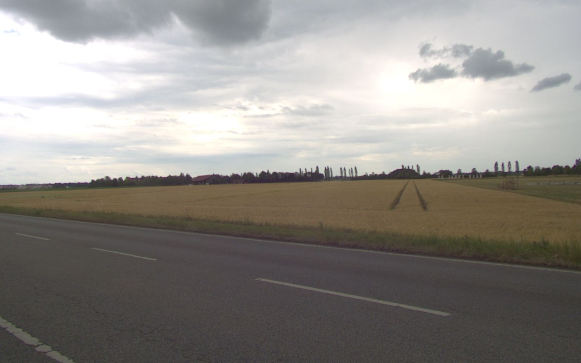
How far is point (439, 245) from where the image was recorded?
9.69 m

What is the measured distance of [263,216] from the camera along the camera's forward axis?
20283 mm

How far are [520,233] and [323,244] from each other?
688 centimetres

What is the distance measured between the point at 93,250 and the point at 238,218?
30.6ft

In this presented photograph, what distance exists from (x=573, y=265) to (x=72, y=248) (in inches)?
436

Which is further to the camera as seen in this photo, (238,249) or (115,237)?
(115,237)

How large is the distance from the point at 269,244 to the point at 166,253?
2.83m

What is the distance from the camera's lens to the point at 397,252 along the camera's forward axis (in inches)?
371

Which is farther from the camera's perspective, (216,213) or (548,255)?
(216,213)

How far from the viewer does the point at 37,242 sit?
11833 mm

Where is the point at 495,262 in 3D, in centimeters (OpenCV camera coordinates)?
(399, 153, 815)

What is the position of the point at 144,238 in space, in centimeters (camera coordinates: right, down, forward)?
(-462, 175, 1257)

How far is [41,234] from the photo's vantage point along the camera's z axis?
13.8 metres

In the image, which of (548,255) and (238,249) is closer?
(548,255)

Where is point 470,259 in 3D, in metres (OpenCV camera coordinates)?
(3.61, 1.54, 8.40)

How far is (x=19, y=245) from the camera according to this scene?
36.3ft

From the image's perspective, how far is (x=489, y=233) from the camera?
1323cm

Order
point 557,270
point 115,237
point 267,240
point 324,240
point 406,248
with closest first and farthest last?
1. point 557,270
2. point 406,248
3. point 324,240
4. point 267,240
5. point 115,237

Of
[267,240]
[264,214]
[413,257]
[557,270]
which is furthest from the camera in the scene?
[264,214]

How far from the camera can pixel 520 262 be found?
26.2ft

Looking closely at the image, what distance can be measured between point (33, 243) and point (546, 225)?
1679 centimetres

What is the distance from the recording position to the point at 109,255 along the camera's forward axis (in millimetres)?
9154

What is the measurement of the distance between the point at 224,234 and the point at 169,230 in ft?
9.40
